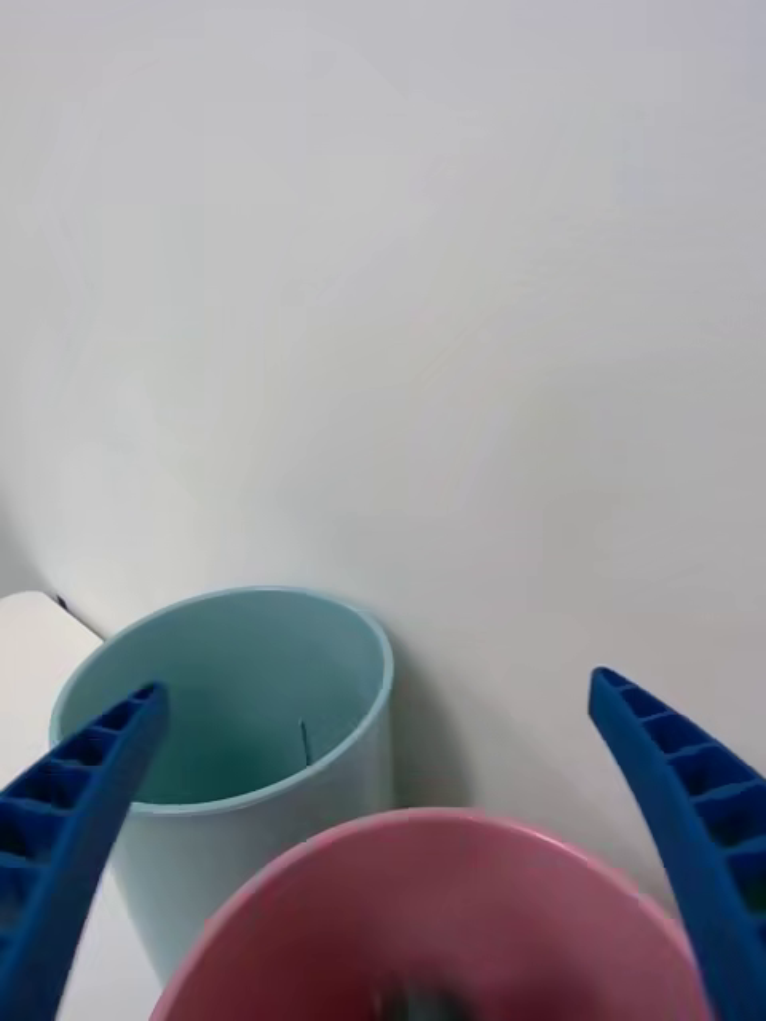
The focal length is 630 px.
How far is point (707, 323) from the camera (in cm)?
19.2
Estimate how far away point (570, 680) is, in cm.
28.1
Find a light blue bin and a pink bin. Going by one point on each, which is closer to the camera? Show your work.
Light blue bin: at (272, 721), depth: about 42.2 cm
Pink bin: at (506, 919), depth: about 23.9 cm
Depths: 23.9 < 42.2
Closer: pink bin
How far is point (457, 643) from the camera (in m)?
0.323
